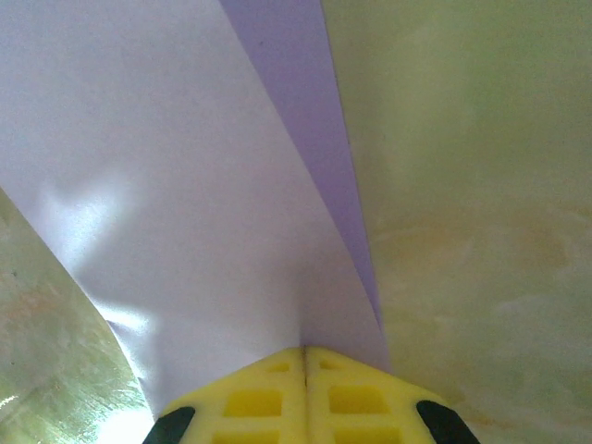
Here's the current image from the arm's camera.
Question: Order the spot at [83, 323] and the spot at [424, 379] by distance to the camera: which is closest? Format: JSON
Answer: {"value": "spot at [424, 379]"}

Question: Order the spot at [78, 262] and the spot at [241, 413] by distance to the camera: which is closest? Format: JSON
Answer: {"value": "spot at [241, 413]"}

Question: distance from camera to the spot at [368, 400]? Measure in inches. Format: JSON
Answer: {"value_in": 2.8}

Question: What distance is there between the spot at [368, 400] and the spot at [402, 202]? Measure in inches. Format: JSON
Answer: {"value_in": 1.6}

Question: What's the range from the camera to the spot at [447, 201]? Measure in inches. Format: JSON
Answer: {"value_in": 2.7}

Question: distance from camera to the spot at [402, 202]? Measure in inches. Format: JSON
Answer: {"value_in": 2.8}

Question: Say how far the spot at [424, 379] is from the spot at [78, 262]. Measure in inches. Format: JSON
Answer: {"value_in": 5.0}

